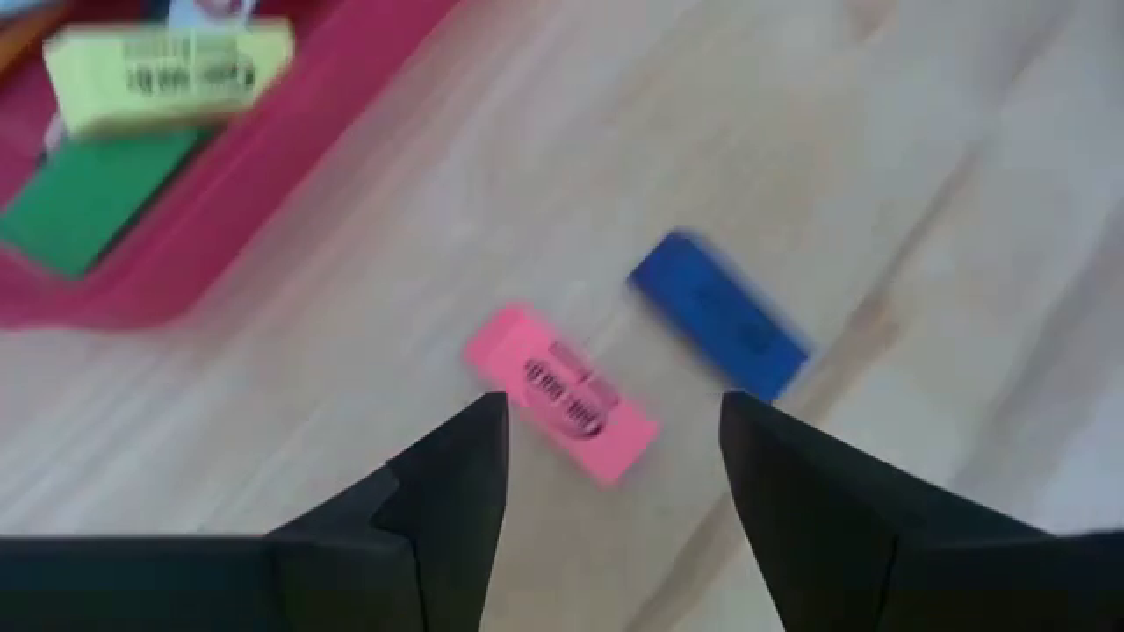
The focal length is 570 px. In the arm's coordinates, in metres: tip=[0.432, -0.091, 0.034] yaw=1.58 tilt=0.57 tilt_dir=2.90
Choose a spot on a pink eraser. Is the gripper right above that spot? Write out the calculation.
Pink eraser: at (561, 394)
Going straight down, the gripper lands at: (587, 423)
Gap right in the image ≈ -0.007 m
Gap up in the image ≈ 0.007 m
Image right, in the arm's axes = (cos(yaw), sin(yaw)) = (cos(1.58), sin(1.58)) = (-0.009, 1.000)
Image up, in the arm's axes = (-sin(yaw), cos(yaw)) = (-1.000, -0.009)
Move = gap right × image right + gap up × image up = -0.007 × (-0.009, 1.000) + 0.007 × (-1.000, -0.009) = (-0.007, -0.007) m
New position = tip + move = (0.432, -0.091) + (-0.007, -0.007) = (0.425, -0.098) m
Distance to move = √((-0.007)² + (-0.007)²) = 0.010 m
Lined up (within 0.02 m)? 0.010 < 0.02, so yes
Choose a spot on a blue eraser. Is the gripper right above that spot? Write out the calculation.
Blue eraser: at (719, 316)
Going straight down, the gripper lands at: (587, 423)
Gap right in the image ≈ 0.034 m
Gap up in the image ≈ 0.028 m
Image right, in the arm's axes = (cos(yaw), sin(yaw)) = (cos(1.58), sin(1.58)) = (-0.009, 1.000)
Image up, in the arm's axes = (-sin(yaw), cos(yaw)) = (-1.000, -0.009)
Move = gap right × image right + gap up × image up = 0.034 × (-0.009, 1.000) + 0.028 × (-1.000, -0.009) = (-0.028, 0.034) m
New position = tip + move = (0.432, -0.091) + (-0.028, 0.034) = (0.404, -0.057) m
Distance to move = √((-0.028)² + 0.034²) = 0.044 m
Lined up (within 0.02 m)? 0.044 ≥ 0.02, so no
